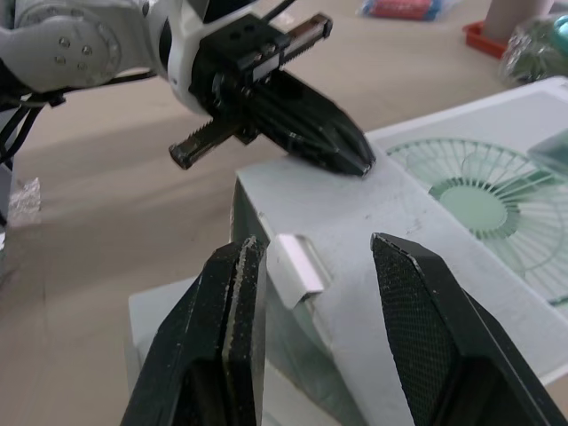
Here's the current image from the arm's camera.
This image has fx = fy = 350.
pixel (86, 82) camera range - 0.212 metres.
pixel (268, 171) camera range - 0.181 metres.
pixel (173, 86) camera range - 0.187 metres.
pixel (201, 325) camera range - 0.062 metres.
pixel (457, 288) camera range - 0.068 metres.
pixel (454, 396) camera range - 0.061 metres.
